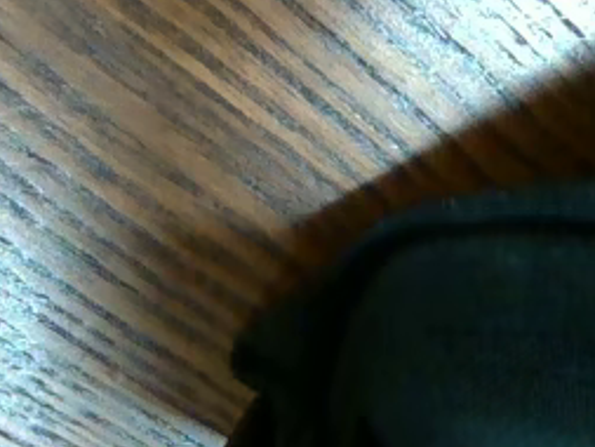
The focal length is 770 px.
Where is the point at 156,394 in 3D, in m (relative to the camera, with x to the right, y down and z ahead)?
(-0.017, 0.021, 0.096)

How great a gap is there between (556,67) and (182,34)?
41 mm

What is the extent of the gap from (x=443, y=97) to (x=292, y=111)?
0.017 meters

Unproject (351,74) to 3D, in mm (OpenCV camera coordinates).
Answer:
(6, -16, 83)

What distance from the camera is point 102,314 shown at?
92 mm

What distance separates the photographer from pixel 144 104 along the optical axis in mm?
83

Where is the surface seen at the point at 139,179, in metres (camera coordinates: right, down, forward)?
(-0.018, -0.005, 0.086)

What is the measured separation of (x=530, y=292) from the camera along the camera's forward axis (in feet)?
0.296

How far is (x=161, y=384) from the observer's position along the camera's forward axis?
0.096 m

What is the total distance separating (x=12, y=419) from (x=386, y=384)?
46 millimetres

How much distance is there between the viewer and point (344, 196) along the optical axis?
8.8cm

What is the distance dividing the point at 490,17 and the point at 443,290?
3.2 cm

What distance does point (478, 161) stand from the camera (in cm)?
8.7

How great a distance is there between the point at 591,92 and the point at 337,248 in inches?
1.33

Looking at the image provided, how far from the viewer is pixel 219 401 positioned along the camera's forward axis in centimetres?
9.7

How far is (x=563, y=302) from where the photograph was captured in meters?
0.090

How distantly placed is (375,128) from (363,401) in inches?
1.30

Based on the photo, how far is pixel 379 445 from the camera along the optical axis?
0.263ft
